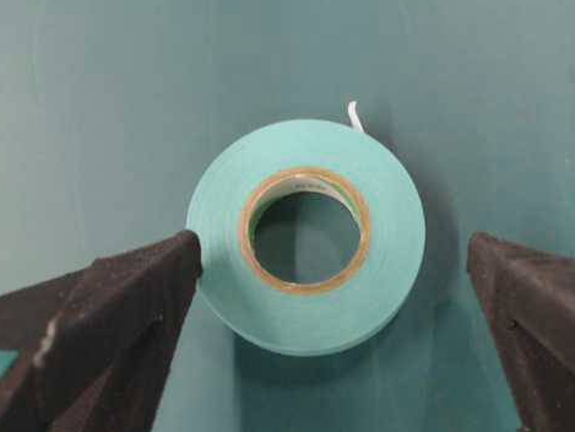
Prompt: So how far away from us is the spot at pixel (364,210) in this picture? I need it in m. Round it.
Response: 0.18 meters

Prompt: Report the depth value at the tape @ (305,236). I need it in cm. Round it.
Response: 19 centimeters

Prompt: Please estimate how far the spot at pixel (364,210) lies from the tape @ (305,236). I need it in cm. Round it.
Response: 2 centimeters

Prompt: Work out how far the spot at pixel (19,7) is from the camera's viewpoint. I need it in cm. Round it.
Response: 21 centimeters

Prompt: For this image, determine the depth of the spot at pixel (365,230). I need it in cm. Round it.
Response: 18 centimeters

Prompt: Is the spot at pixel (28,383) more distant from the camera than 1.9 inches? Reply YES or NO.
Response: YES

